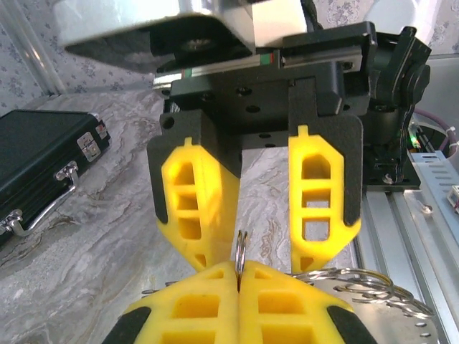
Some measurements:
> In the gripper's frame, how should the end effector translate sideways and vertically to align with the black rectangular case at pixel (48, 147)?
You'd move 26 cm left and 6 cm down.
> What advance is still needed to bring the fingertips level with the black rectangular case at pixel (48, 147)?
Approx. 29 cm.
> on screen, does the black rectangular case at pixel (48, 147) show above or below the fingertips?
The black rectangular case at pixel (48, 147) appears above the fingertips in the shot.
